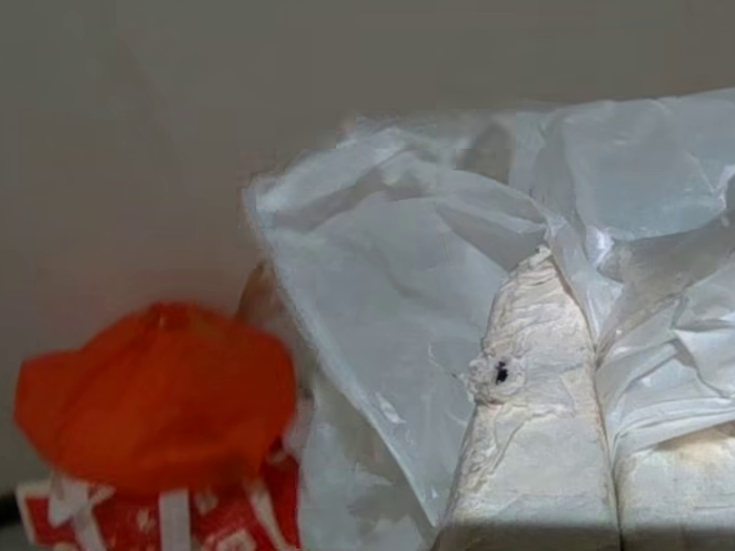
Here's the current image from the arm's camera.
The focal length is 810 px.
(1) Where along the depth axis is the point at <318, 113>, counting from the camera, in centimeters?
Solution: About 78.6 centimeters
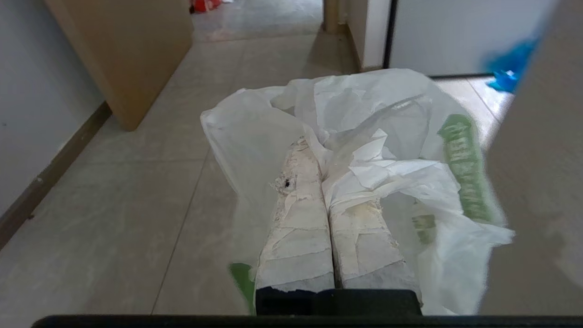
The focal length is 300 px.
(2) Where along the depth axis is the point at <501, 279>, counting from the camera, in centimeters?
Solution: About 33.2 centimeters
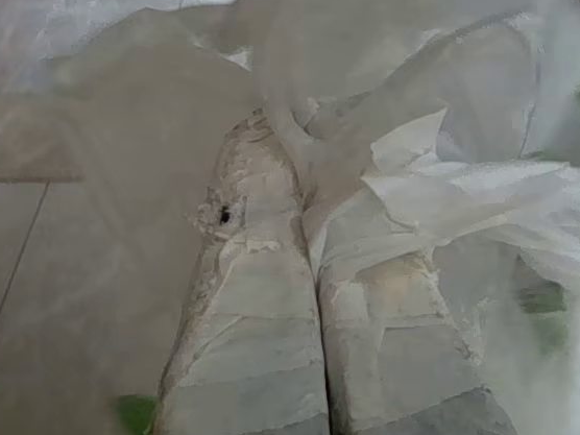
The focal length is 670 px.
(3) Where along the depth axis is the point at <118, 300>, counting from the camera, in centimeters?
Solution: About 97.7 centimeters
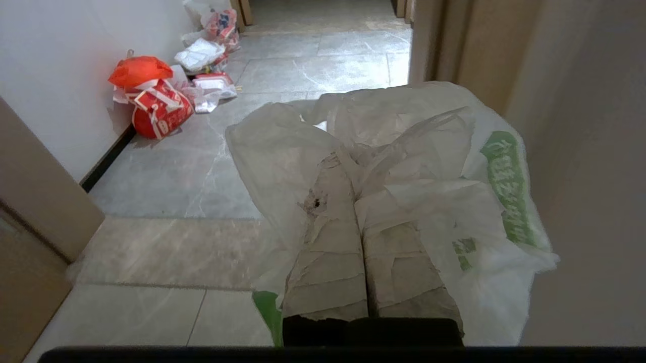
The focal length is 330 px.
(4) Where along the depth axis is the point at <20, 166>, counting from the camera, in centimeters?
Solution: About 83.0 centimeters
